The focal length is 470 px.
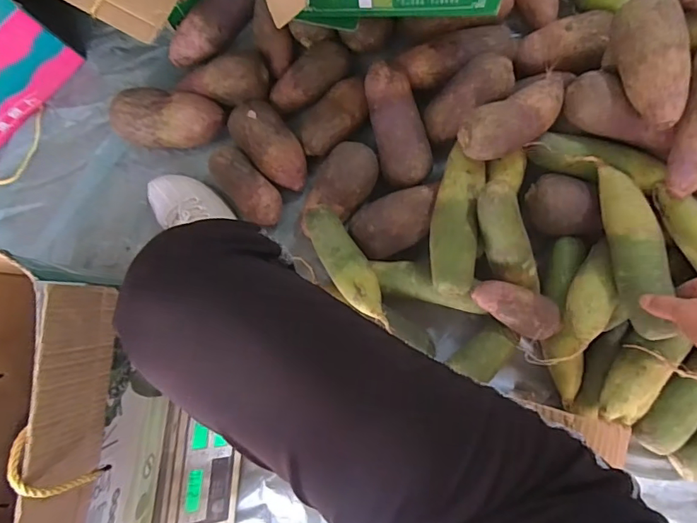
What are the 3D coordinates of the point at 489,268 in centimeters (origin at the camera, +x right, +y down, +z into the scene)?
(19.5, 1.0, 64.2)

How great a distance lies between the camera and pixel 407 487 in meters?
0.312

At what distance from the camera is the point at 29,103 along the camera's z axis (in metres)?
0.750

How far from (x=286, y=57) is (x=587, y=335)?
0.568m

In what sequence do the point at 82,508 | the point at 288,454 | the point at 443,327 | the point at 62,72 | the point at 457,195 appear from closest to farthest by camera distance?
the point at 288,454
the point at 82,508
the point at 457,195
the point at 443,327
the point at 62,72

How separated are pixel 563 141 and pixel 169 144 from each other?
556mm

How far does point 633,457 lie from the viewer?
0.638m

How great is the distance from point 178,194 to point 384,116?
0.318 meters

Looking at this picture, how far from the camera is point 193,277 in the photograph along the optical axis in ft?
0.952

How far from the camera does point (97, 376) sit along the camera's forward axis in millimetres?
407

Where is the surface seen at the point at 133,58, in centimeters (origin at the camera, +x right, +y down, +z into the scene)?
(-35.5, -33.5, 76.7)

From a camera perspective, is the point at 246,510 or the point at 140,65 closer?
the point at 246,510

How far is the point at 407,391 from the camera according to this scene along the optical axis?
1.079 feet

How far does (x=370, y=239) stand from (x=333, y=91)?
226 mm

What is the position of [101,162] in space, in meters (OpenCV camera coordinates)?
(-0.393, -0.158, 0.740)

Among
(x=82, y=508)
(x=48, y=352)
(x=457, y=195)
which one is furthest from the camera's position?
(x=457, y=195)

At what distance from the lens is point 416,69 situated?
0.671 m

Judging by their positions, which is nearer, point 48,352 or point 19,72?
point 48,352

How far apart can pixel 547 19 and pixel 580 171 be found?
24.4 centimetres

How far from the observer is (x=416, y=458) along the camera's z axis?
1.036 ft

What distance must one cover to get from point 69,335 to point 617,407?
1.994ft

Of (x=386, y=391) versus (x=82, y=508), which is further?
(x=82, y=508)

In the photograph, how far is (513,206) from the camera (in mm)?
564
